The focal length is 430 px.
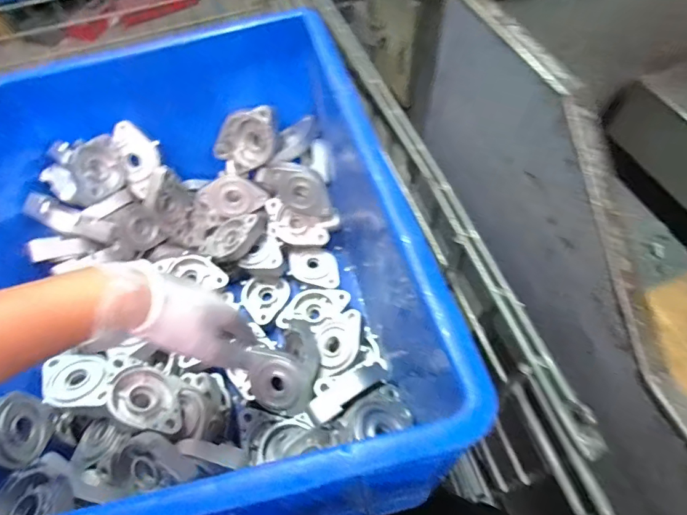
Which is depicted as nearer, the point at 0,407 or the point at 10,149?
the point at 0,407

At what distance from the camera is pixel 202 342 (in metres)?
0.341

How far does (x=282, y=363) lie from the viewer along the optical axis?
490 mm

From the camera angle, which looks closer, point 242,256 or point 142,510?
point 142,510

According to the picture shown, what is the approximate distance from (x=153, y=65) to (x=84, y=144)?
14.6cm

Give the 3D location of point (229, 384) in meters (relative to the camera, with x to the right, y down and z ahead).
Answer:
(-0.147, 0.162, 0.533)

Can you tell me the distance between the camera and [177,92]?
2.021ft

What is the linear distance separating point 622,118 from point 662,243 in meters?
0.158

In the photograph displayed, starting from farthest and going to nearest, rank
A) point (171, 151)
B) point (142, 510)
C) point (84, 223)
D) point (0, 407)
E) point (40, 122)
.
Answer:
point (171, 151), point (40, 122), point (84, 223), point (0, 407), point (142, 510)

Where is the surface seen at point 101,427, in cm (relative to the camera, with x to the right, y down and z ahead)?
(-25.2, 17.6, 42.5)

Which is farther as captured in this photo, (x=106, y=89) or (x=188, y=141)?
(x=188, y=141)

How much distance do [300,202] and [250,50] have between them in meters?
0.220

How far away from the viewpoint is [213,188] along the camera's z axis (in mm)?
619

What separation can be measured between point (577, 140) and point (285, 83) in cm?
46.0

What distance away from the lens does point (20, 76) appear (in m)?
0.488

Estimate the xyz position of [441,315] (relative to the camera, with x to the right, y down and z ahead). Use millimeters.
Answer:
(61, 37, 276)

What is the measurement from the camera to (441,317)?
27.4cm

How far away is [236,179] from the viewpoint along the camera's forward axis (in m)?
0.619

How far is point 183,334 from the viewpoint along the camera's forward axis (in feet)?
1.055

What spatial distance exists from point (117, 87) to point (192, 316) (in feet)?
1.375

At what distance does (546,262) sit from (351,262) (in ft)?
1.125

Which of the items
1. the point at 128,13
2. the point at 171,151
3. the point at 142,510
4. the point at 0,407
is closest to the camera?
the point at 142,510

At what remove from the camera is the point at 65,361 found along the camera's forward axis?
0.451 m
